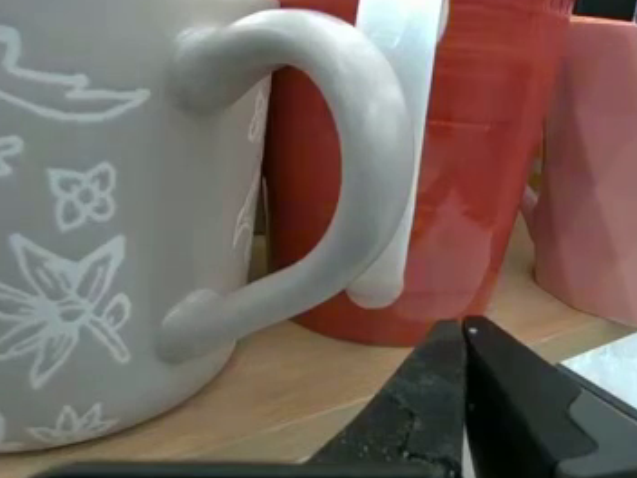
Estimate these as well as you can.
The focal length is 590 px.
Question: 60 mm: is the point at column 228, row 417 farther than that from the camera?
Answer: yes

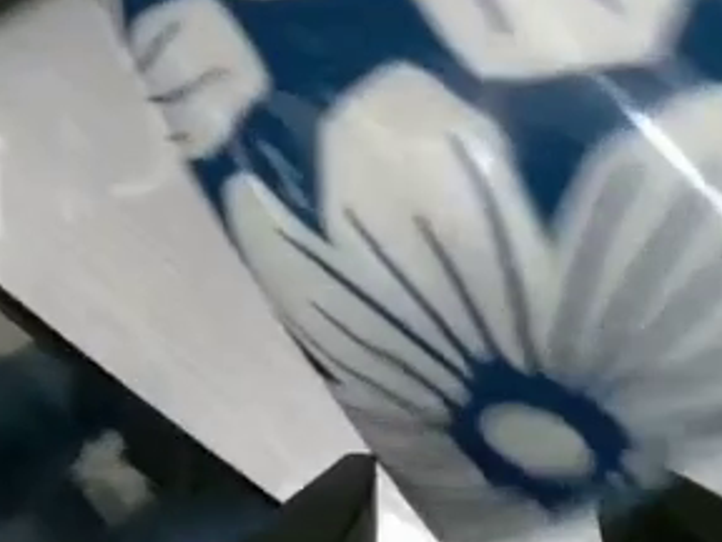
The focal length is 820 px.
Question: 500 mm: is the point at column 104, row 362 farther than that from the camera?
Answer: no

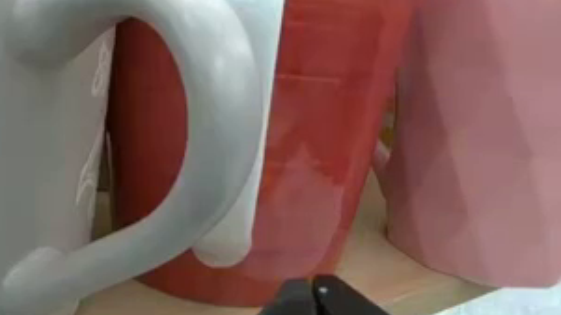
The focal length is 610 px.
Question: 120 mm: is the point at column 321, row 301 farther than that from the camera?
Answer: no

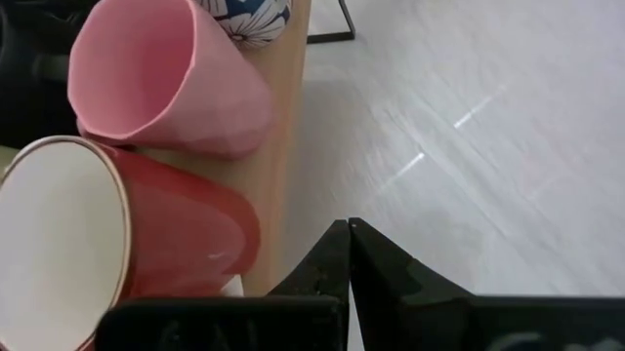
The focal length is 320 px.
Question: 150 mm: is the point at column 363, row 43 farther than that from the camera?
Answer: yes

